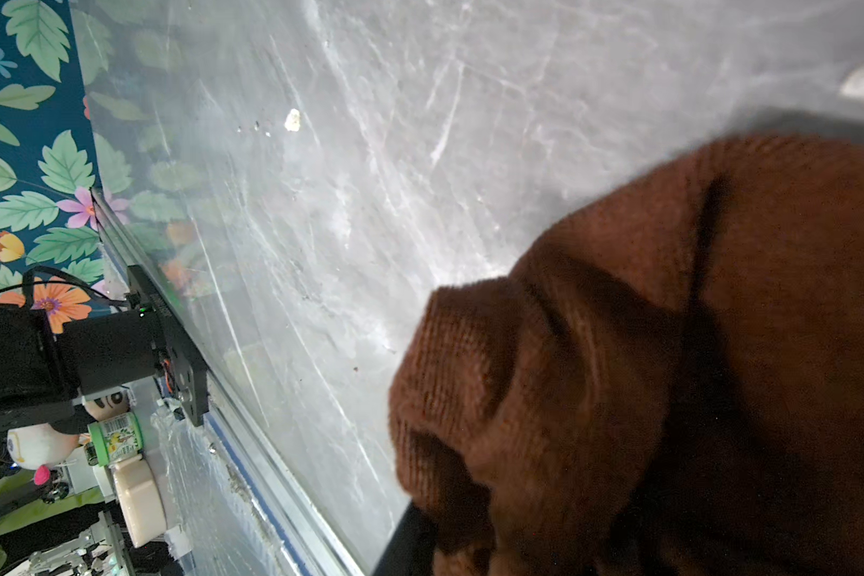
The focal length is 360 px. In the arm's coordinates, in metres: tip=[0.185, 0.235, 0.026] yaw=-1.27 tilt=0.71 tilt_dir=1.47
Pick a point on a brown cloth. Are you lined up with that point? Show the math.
Brown cloth: pixel (721, 363)
Spot straight below the gripper: (514, 451)
Gap right in the image ≈ 0.048 m
Gap up in the image ≈ 0.042 m
Image right, in the arm's axes = (cos(yaw), sin(yaw)) = (cos(-1.27), sin(-1.27)) = (0.296, -0.955)
Image up, in the arm's axes = (-sin(yaw), cos(yaw)) = (0.955, 0.296)
Move = gap right × image right + gap up × image up = 0.048 × (0.296, -0.955) + 0.042 × (0.955, 0.296) = (0.054, -0.033) m
New position = tip + move = (0.185, 0.235) + (0.054, -0.033) = (0.239, 0.202) m
Distance to move = √(0.054² + (-0.033)²) = 0.063 m
Lined up (within 0.02 m)? 0.063 ≥ 0.02, so no
